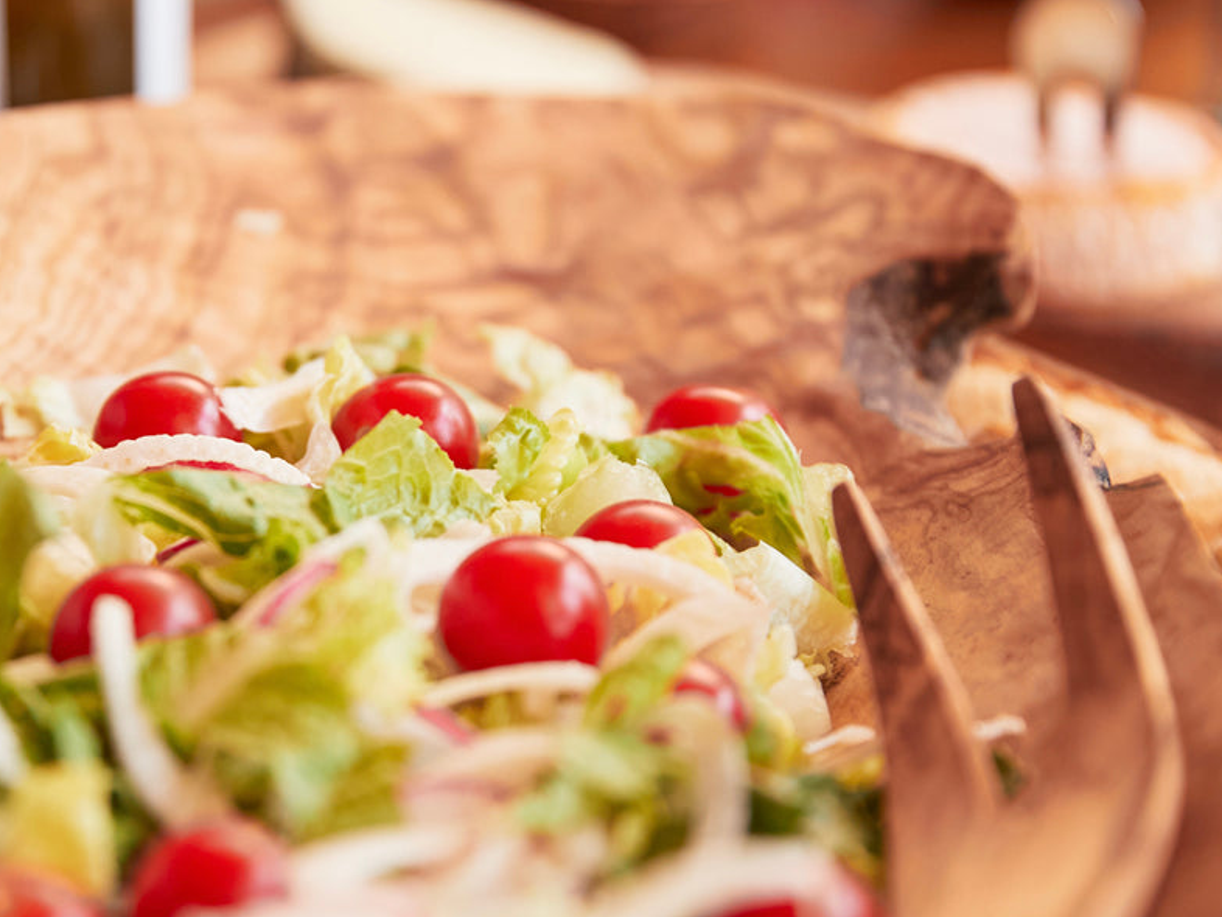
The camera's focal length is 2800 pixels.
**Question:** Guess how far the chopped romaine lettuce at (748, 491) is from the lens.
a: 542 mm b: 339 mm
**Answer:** a

